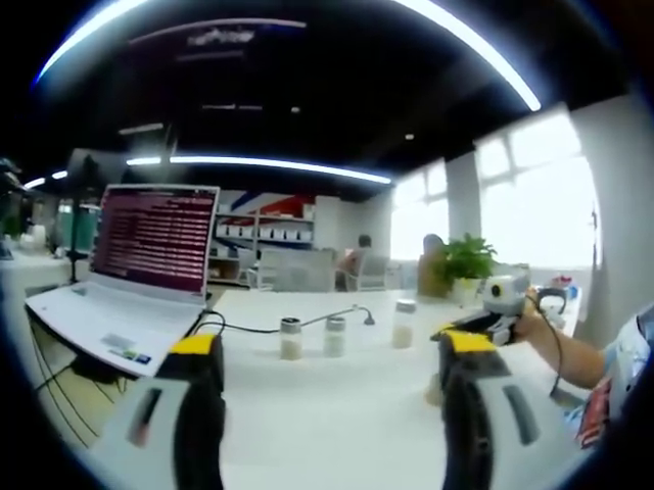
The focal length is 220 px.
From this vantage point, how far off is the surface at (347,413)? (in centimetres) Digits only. 24.0
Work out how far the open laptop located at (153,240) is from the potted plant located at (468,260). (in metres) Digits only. 1.236
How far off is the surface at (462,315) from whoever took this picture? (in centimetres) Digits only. 72.2
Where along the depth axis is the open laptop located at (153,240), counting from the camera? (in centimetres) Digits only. 32.8
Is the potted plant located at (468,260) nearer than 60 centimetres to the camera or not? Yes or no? No.
